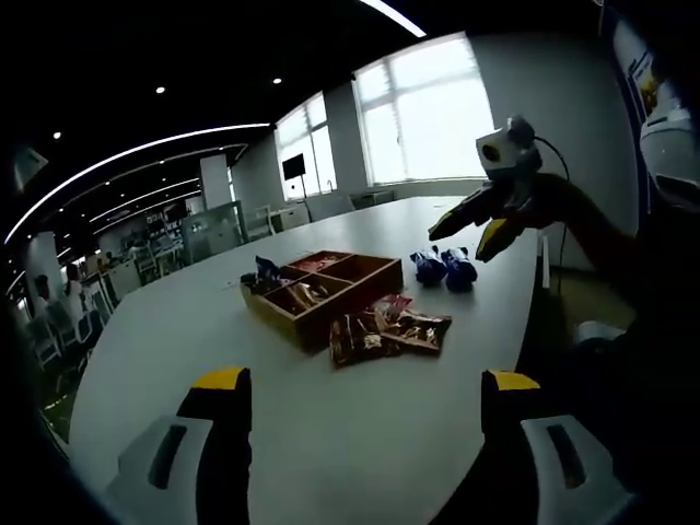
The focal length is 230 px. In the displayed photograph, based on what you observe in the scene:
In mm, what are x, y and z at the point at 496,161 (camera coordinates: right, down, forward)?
(165, -131, 229)

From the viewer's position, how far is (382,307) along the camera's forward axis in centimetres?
28.6

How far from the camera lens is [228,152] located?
15.272 ft

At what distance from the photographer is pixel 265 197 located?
4900 mm

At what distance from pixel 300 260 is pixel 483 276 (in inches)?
13.87

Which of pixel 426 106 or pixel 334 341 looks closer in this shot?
pixel 334 341

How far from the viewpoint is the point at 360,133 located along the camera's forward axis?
2.75 metres

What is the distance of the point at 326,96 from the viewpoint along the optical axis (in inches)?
111.56

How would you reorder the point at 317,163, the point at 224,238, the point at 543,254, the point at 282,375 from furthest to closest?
the point at 317,163 > the point at 224,238 > the point at 543,254 > the point at 282,375

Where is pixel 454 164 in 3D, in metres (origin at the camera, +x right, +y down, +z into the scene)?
(0.988, -1.104, 2.174)

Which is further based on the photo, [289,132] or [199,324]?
[289,132]

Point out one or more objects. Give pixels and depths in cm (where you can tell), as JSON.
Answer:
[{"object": "white table", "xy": [164, 328]}, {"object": "wooden four-part box", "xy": [325, 282], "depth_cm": 34.9}]

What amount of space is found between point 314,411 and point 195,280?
692mm

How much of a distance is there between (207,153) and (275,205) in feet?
7.76

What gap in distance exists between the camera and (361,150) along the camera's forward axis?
9.309 feet

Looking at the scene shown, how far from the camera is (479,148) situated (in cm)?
24.1

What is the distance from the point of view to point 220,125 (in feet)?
9.56

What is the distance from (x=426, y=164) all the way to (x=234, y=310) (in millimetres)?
2566
